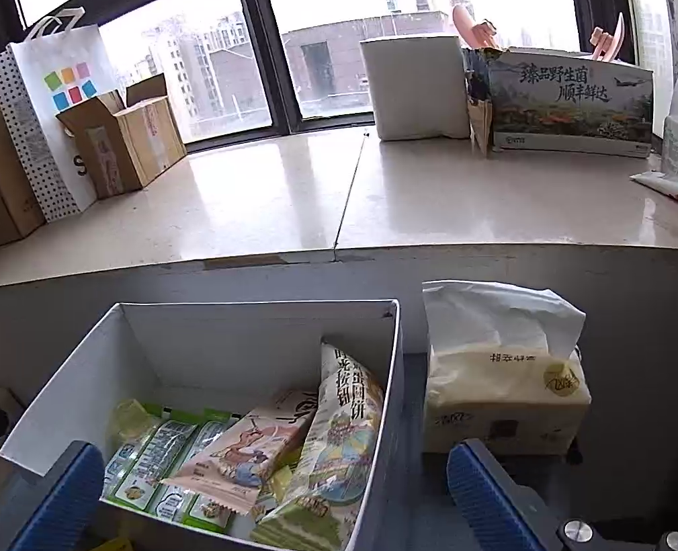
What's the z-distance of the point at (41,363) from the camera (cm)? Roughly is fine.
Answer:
57
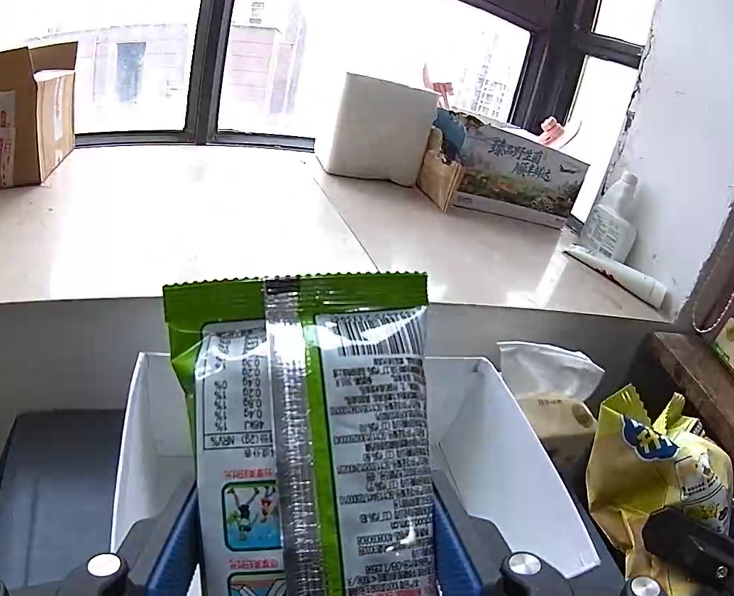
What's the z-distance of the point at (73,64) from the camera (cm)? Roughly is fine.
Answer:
56
